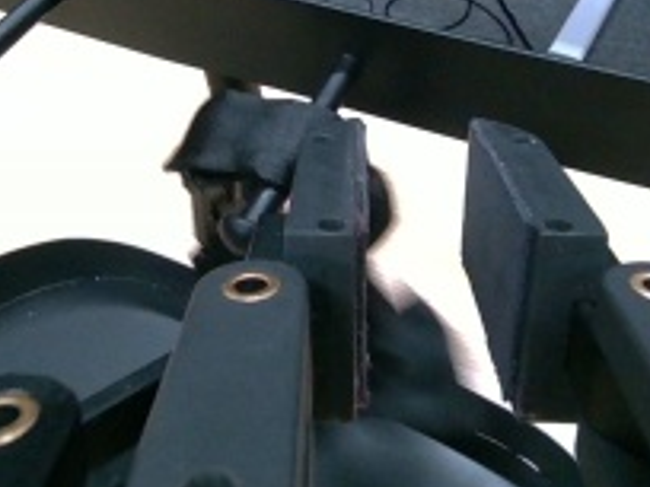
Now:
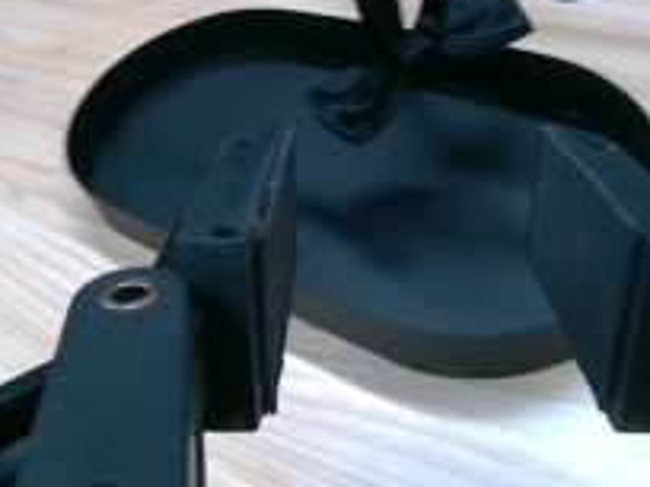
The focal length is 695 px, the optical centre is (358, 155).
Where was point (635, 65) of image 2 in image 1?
hidden
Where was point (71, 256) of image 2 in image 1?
out of view
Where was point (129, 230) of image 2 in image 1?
out of view
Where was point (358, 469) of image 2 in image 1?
out of view
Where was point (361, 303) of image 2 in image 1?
out of view
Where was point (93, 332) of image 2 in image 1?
on the gripper
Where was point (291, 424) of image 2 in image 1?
out of view
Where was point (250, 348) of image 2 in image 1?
on the gripper
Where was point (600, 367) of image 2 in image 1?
on the gripper
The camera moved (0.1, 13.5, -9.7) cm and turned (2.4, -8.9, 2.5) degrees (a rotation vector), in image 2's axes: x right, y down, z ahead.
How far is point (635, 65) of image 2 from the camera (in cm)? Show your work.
In image 1: hidden, so can't triangulate
Depth ≈ 35.1 cm
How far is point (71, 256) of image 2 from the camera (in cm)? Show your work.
In image 1: out of view, so can't triangulate
Depth ≈ 33.1 cm
